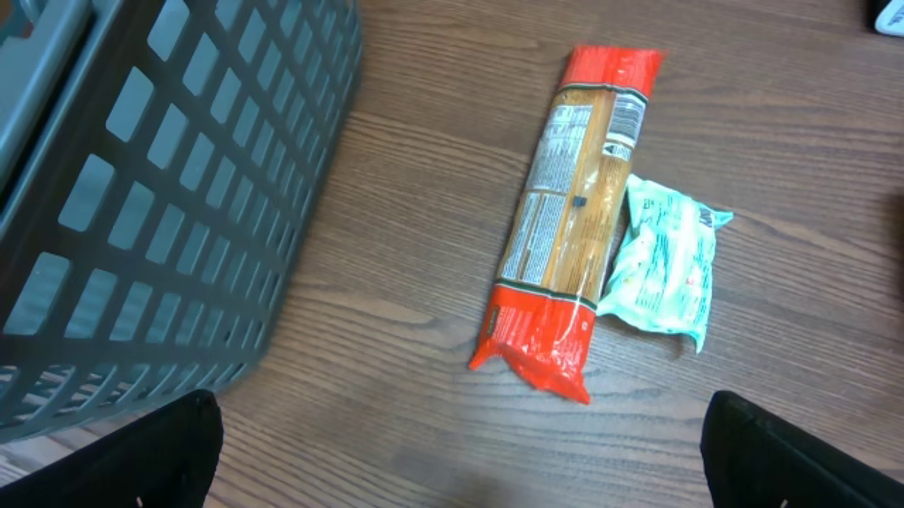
Q: How far should the hand move laterally to line up with the teal packet at (x=657, y=295)?
A: About 14.8cm right.
Q: What is the lateral distance, with direction, from the gripper tips to the long orange-red package at (x=544, y=298)?
A: That's 6.5cm right.
Q: would 10cm of forward travel leave the gripper short of the long orange-red package at (x=544, y=298)
A: yes
Q: Going 10cm along the direction the fingers point: short of the teal packet at (x=657, y=295) still?
A: yes
